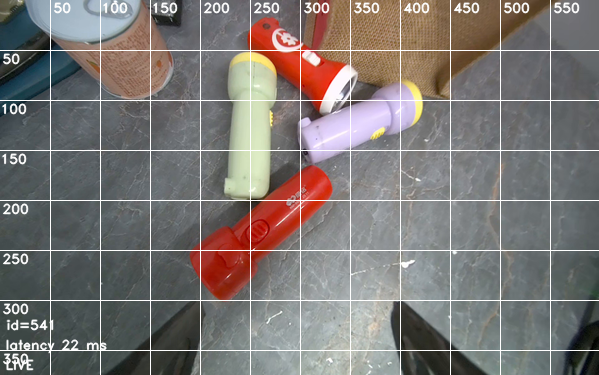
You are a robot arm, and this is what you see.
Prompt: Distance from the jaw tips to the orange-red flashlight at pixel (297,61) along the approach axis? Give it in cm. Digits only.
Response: 17.1

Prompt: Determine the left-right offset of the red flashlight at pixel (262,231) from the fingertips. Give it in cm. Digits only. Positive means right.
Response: -2.6

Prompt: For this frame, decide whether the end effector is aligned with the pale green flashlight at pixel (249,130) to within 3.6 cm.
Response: No.

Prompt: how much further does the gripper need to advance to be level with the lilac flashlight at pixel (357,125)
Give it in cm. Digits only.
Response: 13.6

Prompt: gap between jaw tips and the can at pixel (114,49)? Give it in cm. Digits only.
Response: 21.9

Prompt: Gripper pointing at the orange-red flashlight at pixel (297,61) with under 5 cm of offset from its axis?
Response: No.

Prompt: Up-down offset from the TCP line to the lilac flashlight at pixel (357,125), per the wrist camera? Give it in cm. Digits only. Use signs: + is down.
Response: -5.0

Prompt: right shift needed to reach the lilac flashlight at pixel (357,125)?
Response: Yes.

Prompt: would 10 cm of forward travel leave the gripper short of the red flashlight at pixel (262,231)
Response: No.

